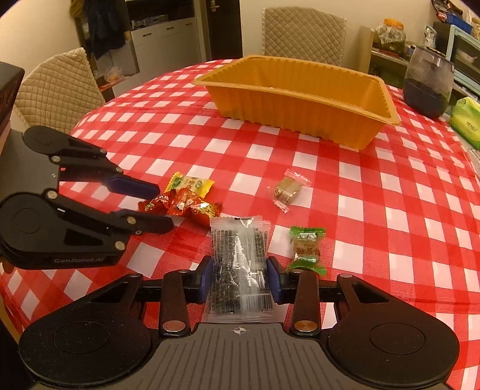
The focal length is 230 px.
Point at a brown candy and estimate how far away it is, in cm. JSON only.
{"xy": [286, 190], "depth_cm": 20.5}
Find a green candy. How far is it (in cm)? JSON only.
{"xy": [306, 250], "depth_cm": 16.0}
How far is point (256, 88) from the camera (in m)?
0.236
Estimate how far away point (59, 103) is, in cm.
63.3
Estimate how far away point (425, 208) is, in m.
0.192
